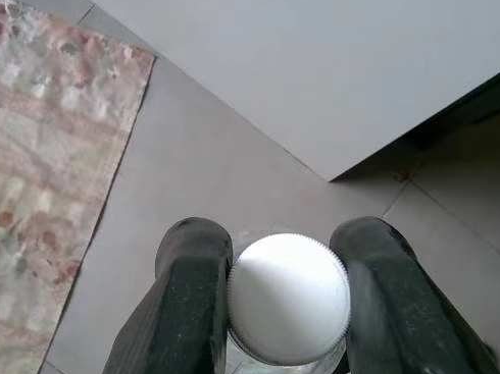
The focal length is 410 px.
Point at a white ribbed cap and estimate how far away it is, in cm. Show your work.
Pixel: (288, 282)
Edge pixels: (289, 233), (289, 364)
Apparent span = 364 - 233 = 131 px
Real span ≈ 2.6 cm
Depth = focal length · real span / apparent span = 410 · 2.6 / 131 = 8.1 cm
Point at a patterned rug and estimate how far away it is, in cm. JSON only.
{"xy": [34, 95], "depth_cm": 66.2}
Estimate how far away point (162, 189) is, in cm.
67.5
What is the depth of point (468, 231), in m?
0.72
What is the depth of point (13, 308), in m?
0.65
